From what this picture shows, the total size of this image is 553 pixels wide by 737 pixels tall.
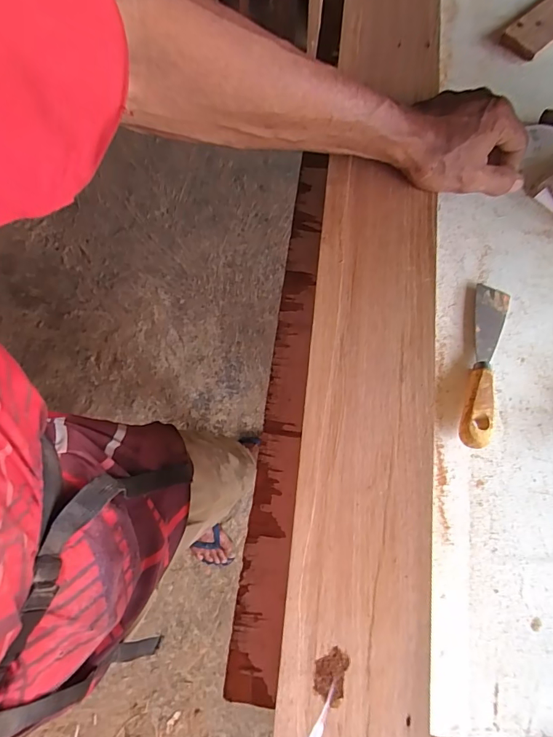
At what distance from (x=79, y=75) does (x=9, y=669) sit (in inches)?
15.35

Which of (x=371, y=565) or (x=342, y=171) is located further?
(x=342, y=171)

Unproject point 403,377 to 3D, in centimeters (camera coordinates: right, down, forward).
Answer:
(10.5, 0.9, 34.8)

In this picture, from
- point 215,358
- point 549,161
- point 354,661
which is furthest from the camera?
point 215,358

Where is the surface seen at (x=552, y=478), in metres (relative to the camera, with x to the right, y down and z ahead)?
(0.247, 0.100, 0.372)

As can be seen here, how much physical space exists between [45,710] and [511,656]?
15.21 inches

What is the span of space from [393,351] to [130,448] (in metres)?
0.299

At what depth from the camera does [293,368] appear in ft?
1.341

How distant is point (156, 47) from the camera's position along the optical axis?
25.4 centimetres

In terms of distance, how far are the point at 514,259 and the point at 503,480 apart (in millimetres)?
234

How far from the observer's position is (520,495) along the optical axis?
1.203 feet

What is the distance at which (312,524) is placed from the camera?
31.4 cm

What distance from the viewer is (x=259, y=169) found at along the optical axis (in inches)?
60.58

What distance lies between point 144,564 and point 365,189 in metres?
0.468

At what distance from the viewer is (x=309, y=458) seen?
332mm

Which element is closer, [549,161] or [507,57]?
[549,161]

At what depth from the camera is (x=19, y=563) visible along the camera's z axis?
263mm

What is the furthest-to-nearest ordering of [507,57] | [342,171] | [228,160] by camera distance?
1. [228,160]
2. [507,57]
3. [342,171]

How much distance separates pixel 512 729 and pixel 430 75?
0.633 metres

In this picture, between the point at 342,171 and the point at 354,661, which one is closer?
the point at 354,661

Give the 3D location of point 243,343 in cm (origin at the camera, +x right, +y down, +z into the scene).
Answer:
(-10.6, -7.7, 135.8)

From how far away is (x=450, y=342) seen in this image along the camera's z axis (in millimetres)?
417

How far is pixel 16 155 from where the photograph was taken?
222 millimetres
